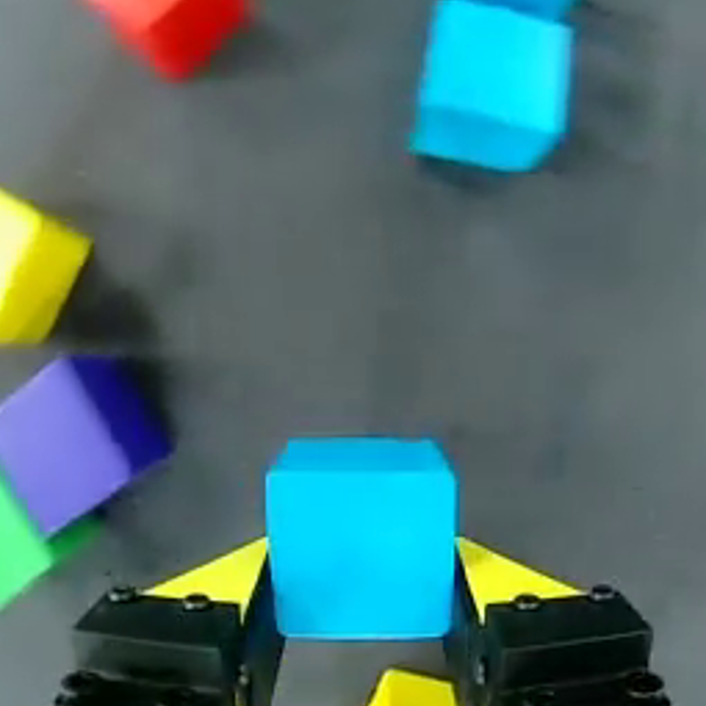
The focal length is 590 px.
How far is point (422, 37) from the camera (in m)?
0.15
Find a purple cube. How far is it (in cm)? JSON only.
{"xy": [73, 436], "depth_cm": 11.0}
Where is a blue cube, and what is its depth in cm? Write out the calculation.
Location: (361, 508)
Endpoints: (269, 538), (455, 538)
Size in pixels = 455 - 269 = 186 px
Actual size ≈ 2.9 cm
Distance from the camera = focal length * actual size / size in pixels = 590 * 2.9 / 186 = 9.2 cm
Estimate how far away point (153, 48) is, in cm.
12.8
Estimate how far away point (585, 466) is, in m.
0.15
